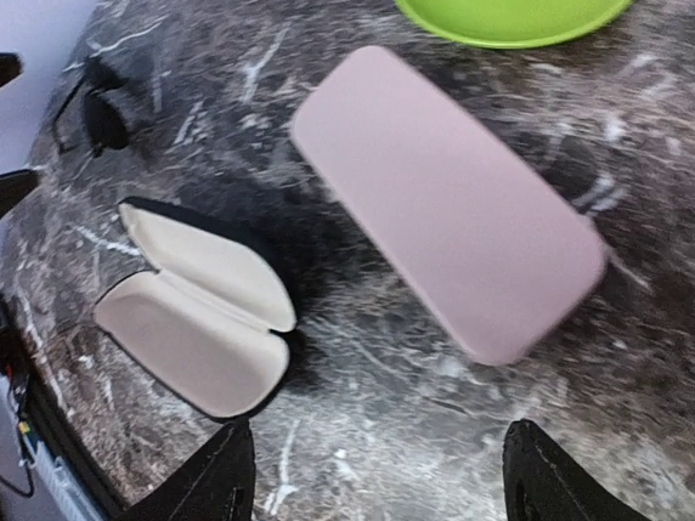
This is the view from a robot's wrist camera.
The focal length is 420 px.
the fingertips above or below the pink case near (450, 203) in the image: Below
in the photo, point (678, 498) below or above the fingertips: Below
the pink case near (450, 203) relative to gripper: Right by 1.1 in, up by 1.0 in and forward by 3.7 in
